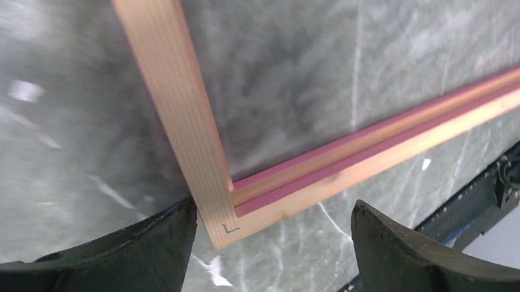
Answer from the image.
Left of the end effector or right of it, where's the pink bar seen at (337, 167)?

right

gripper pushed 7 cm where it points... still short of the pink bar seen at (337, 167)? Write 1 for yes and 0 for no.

0

